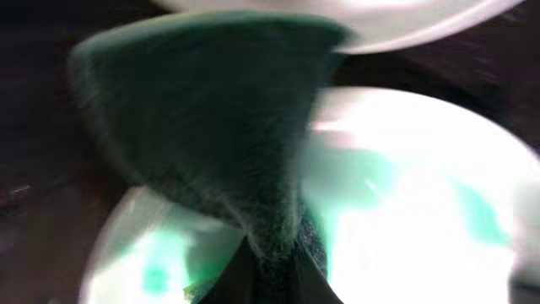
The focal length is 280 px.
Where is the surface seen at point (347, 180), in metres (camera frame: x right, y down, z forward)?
(0.032, 0.012, 0.117)

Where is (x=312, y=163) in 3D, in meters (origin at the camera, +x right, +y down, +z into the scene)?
(0.017, 0.005, 0.115)

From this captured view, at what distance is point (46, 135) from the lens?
10.3 cm

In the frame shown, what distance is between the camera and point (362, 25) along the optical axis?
10.1 centimetres

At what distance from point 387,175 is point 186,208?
0.09 metres

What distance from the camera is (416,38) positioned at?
10.0 centimetres

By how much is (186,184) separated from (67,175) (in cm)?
4.6

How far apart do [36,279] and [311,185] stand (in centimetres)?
12.2

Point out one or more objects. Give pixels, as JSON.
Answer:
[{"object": "sponge", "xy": [212, 127]}]

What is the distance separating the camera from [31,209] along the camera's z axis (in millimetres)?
108

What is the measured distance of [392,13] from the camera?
0.10 meters

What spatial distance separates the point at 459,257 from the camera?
12.2cm

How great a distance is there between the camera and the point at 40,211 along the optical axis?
0.355 ft

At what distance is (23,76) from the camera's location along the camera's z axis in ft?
0.32

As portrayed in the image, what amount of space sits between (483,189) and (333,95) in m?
0.08
